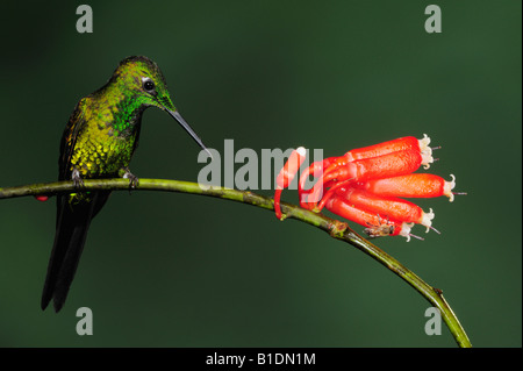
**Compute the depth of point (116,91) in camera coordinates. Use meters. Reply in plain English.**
Roughly 0.395 meters.

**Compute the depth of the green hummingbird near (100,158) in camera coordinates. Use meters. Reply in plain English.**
Roughly 0.410 meters.

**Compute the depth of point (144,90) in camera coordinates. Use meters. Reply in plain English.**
Roughly 0.379 meters.

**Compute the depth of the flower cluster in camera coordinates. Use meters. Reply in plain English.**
Roughly 0.330 meters.

